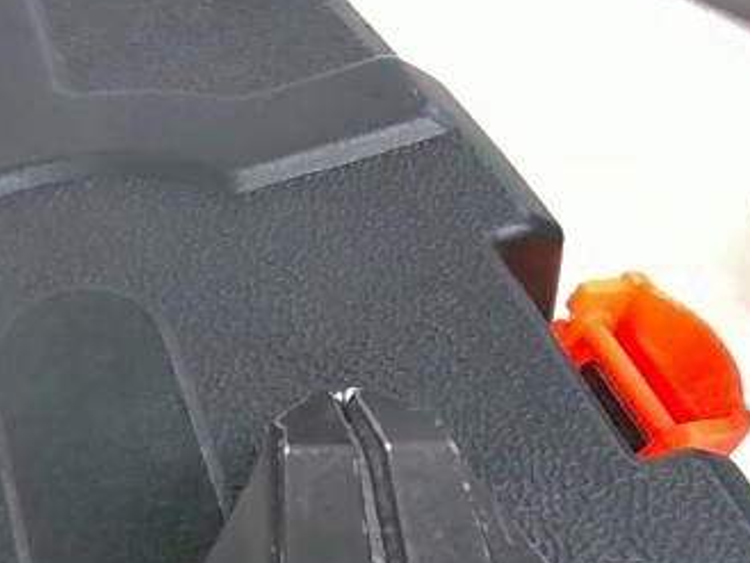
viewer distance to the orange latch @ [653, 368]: 11 cm
